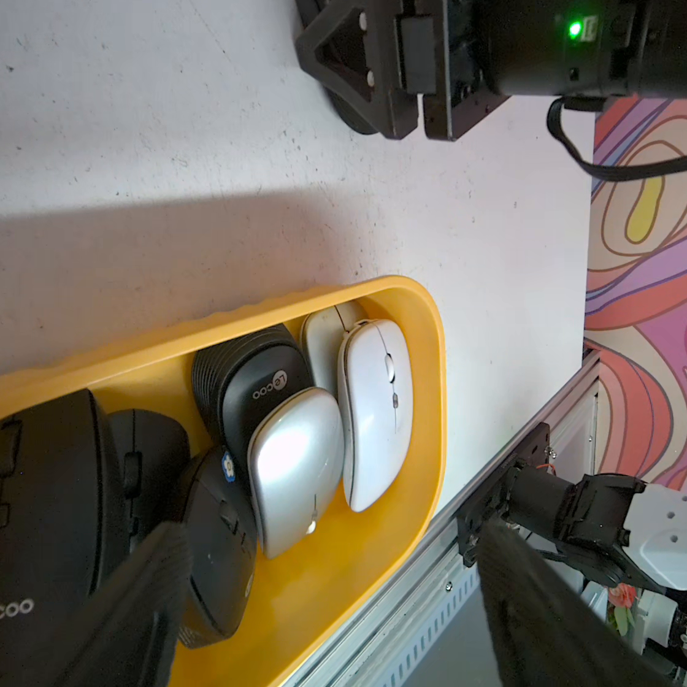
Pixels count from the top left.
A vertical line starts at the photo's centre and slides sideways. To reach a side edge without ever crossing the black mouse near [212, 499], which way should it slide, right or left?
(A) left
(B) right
(B) right
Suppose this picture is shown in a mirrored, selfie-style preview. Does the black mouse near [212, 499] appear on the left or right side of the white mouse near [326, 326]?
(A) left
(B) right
(B) right
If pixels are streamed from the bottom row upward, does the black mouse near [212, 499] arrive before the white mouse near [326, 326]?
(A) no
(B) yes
(B) yes
